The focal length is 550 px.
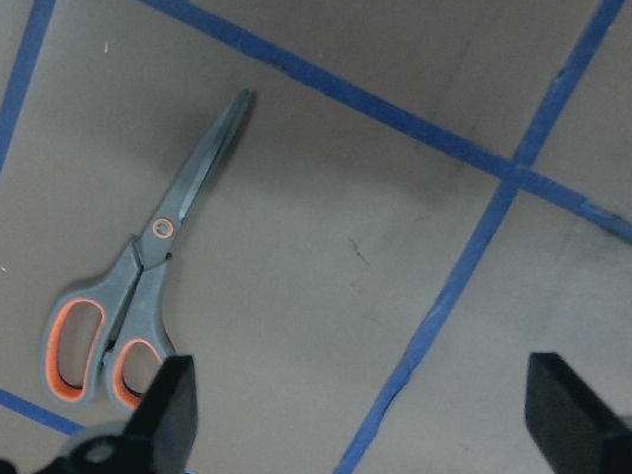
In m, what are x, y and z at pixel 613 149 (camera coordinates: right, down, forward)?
(0.141, -0.041, 0.259)

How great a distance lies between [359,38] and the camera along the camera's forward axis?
0.253m

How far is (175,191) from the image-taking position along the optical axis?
0.274 m

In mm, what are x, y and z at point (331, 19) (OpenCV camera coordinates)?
(7, -100, 252)

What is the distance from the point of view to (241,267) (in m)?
0.284

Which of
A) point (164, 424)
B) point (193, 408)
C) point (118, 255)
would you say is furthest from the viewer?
point (118, 255)

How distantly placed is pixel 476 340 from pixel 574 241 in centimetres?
7.0

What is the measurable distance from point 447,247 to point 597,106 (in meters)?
0.095

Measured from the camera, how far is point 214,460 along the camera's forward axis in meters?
0.313

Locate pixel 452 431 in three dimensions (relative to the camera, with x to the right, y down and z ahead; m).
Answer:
(0.074, 0.106, 0.300)

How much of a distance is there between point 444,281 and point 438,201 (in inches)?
1.64

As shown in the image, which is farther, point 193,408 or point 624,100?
point 624,100

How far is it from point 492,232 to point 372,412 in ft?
0.382

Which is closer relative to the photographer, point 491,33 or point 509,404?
point 491,33

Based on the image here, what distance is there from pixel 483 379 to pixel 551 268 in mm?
68

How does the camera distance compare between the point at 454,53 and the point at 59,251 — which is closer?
the point at 454,53

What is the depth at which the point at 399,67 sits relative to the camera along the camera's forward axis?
25.6 centimetres

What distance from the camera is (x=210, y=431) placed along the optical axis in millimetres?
308

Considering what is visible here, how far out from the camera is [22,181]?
0.918ft

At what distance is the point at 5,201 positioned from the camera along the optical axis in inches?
11.14

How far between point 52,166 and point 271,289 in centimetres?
12.6

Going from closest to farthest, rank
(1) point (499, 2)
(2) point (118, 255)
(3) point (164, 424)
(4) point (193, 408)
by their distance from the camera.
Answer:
(3) point (164, 424)
(4) point (193, 408)
(1) point (499, 2)
(2) point (118, 255)

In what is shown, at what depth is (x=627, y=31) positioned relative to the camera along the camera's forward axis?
0.246 metres
